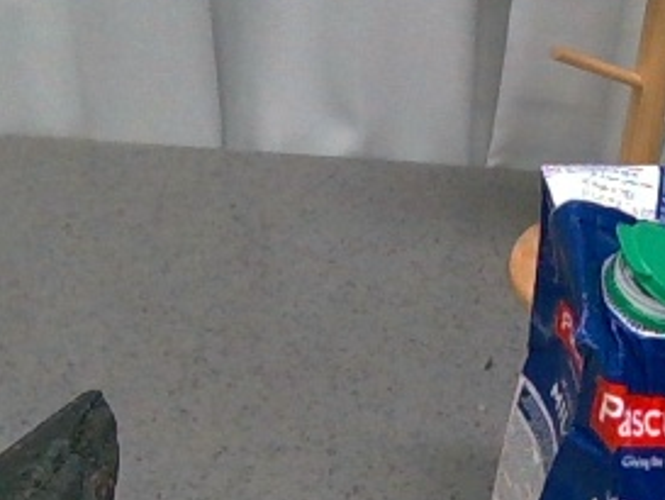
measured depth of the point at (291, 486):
457 millimeters
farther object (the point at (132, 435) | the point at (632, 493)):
the point at (132, 435)
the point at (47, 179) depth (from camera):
691 millimeters
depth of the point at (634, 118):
521 millimeters
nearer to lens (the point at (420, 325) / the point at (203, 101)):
the point at (420, 325)
